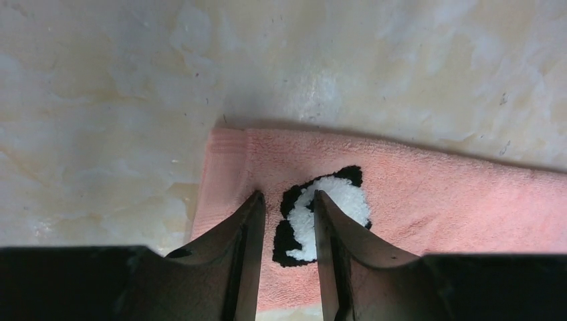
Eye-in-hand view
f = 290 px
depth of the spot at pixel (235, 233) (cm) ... 8.9
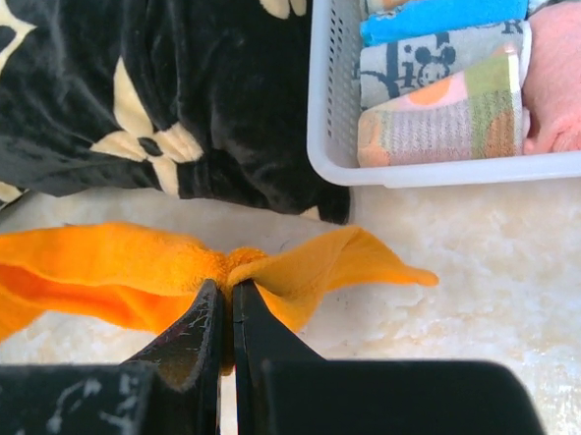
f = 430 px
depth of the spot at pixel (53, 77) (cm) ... 38.5
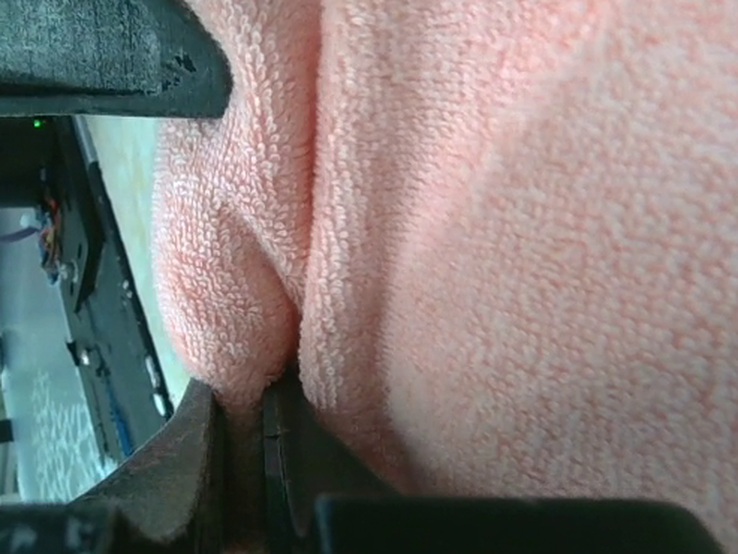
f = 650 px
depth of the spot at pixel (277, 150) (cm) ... 11.2
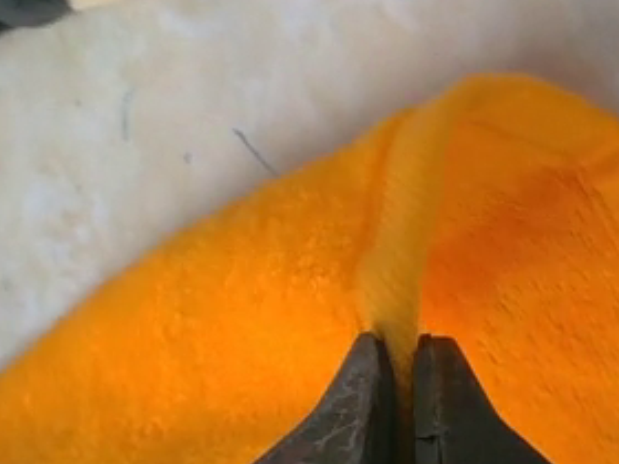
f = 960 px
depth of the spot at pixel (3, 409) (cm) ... 37.1
